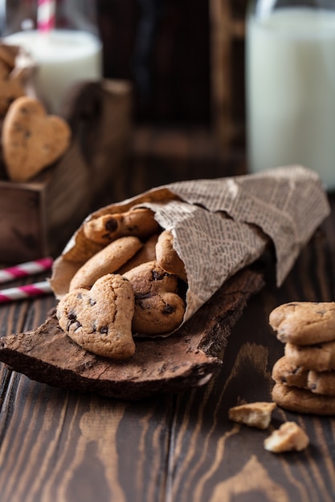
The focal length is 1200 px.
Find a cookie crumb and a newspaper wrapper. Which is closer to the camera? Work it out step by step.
Cookie crumb: at (252, 414), depth ≈ 76.9 cm
Newspaper wrapper: at (219, 226), depth ≈ 88.2 cm
Compare the depths: 76.9 < 88.2
Closer: cookie crumb
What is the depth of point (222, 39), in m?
1.207
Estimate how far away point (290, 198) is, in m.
0.955
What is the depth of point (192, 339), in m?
0.810
